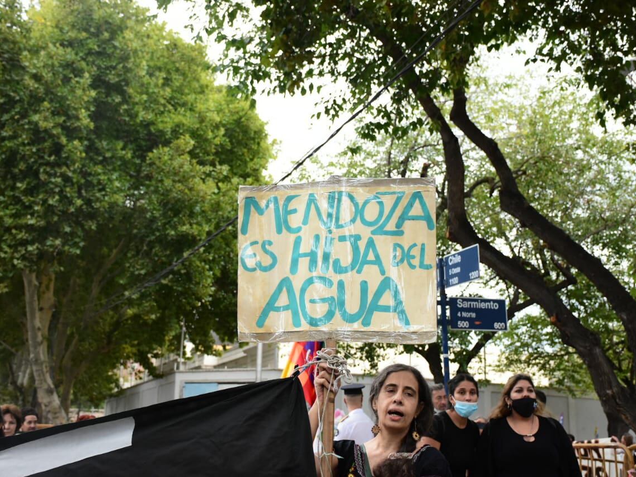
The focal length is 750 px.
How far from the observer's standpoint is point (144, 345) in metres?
24.6

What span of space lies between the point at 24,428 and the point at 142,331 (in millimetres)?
15286

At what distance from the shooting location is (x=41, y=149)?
14.6m

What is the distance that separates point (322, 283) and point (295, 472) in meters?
0.98

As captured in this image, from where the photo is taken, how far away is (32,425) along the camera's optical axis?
8359mm

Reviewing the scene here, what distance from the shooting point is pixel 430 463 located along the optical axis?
308 cm

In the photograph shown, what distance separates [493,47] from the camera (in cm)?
952

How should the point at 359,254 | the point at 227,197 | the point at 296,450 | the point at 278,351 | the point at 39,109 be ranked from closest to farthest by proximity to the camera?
1. the point at 296,450
2. the point at 359,254
3. the point at 39,109
4. the point at 227,197
5. the point at 278,351

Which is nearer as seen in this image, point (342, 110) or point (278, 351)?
point (342, 110)

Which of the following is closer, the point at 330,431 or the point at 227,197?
the point at 330,431

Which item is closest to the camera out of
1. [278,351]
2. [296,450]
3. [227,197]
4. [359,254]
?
[296,450]

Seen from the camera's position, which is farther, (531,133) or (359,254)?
(531,133)

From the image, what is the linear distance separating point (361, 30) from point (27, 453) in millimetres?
7612

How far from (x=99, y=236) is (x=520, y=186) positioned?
31.5 ft

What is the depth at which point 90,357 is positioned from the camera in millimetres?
23387

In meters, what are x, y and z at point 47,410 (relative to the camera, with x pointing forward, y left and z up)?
(15.86, 5.67, -3.62)

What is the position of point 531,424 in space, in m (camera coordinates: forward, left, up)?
(4.81, -1.38, -1.20)

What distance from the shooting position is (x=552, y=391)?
1211 inches

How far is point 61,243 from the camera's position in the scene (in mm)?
14860

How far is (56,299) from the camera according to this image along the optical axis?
65.3ft

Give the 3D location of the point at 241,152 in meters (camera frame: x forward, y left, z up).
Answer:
(20.46, 2.07, 2.33)

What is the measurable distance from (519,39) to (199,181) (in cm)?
816

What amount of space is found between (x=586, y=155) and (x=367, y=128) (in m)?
8.38
